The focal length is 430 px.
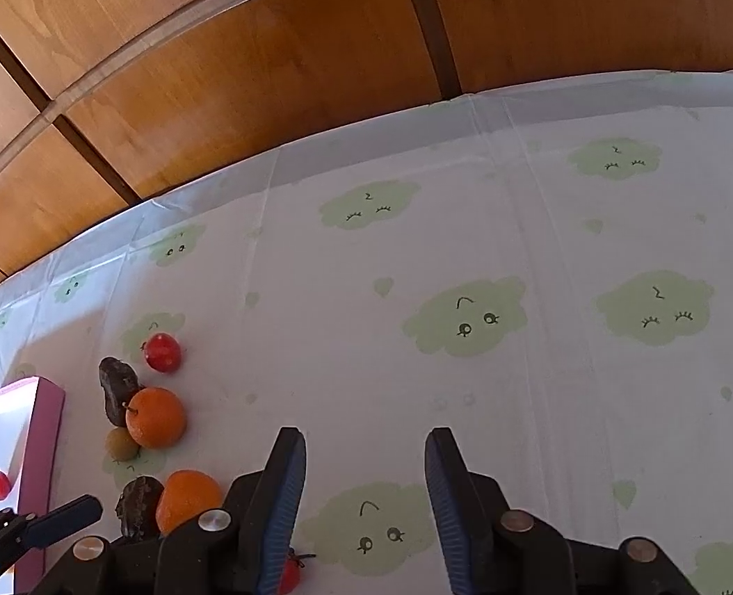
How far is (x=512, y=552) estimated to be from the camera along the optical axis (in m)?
0.067

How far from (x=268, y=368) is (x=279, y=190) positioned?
0.164m

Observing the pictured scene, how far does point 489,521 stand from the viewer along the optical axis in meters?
0.075

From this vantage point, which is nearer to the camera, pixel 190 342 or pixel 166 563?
pixel 166 563

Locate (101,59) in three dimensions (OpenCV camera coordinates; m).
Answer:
(-0.254, -0.236, 0.309)

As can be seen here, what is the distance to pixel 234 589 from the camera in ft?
0.192

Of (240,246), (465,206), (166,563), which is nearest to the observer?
(166,563)

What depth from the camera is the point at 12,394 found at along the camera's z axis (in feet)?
1.007

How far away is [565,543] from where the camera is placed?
65 mm

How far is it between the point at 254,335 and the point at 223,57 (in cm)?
25.8

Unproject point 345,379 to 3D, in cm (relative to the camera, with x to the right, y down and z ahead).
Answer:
(-1.2, 4.5, 23.1)

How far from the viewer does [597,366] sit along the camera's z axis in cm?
18.8

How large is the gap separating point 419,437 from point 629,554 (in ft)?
0.474

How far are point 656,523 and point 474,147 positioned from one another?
0.890 feet

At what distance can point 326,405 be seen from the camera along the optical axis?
22.7 centimetres

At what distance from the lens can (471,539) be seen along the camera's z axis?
7.0 centimetres

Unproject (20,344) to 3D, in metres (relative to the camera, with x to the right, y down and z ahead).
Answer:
(-0.421, 0.049, 0.393)

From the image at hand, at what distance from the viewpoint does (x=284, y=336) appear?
0.859 ft

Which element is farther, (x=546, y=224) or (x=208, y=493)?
(x=546, y=224)

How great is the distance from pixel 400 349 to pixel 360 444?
0.056 meters

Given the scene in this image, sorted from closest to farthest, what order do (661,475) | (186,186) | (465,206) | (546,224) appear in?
(661,475), (546,224), (465,206), (186,186)

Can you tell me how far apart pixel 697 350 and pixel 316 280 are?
0.764ft

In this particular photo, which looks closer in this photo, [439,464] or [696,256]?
[439,464]
